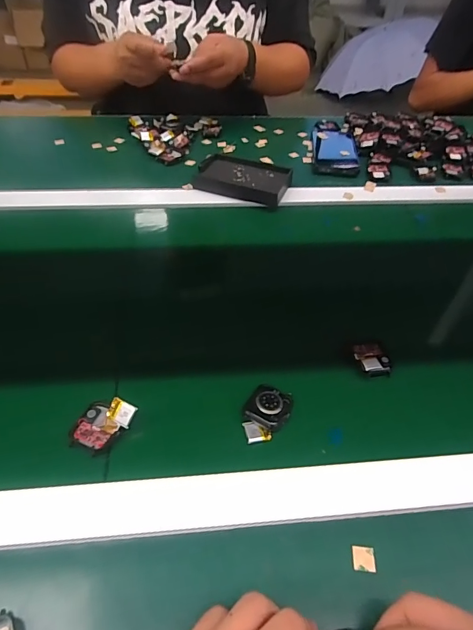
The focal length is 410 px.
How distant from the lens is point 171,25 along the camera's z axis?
79.6 cm

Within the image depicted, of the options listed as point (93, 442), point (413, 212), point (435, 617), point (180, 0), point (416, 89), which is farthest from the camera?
point (416, 89)

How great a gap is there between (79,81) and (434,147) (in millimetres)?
748

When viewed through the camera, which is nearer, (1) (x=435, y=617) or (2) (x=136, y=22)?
(1) (x=435, y=617)

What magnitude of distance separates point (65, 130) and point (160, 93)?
1.023ft

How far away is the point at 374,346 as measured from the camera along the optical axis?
432 millimetres

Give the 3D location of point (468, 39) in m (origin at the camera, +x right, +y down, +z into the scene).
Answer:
(0.605, -0.717, 1.066)

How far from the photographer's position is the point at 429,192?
26.79 inches

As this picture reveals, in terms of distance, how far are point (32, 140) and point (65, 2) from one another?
0.987ft

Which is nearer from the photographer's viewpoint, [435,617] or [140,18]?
[435,617]

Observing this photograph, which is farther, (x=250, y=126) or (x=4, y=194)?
(x=250, y=126)

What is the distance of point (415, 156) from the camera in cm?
72.7

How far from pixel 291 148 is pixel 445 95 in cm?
66.9

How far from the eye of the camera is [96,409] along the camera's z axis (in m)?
0.366

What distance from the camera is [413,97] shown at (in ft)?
3.952

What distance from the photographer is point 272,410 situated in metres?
0.368

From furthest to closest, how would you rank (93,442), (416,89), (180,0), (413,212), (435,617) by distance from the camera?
(416,89) → (180,0) → (413,212) → (93,442) → (435,617)

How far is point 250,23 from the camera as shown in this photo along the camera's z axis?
0.821 metres

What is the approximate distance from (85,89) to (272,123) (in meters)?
0.433

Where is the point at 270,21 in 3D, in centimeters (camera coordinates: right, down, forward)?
(7.1, -61.3, 85.4)

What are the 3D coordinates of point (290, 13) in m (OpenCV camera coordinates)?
(0.113, -0.633, 0.860)

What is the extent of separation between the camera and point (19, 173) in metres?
0.700

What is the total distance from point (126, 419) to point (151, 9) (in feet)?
2.625
